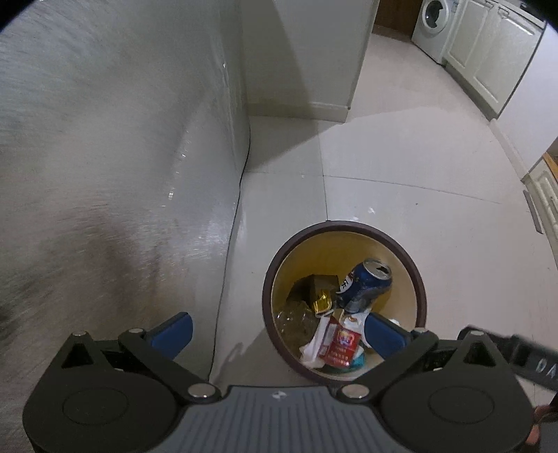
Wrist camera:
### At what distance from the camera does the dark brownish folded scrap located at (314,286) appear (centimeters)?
Roughly 49.1 centimeters.

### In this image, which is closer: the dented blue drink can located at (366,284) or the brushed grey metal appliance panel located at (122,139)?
The brushed grey metal appliance panel.

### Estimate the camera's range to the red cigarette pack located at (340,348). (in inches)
Roughly 15.3 inches.

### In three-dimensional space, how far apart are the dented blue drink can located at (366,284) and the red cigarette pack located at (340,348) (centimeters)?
Roughly 11.2 centimeters.

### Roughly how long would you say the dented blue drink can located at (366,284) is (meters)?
Roughly 0.110 meters.

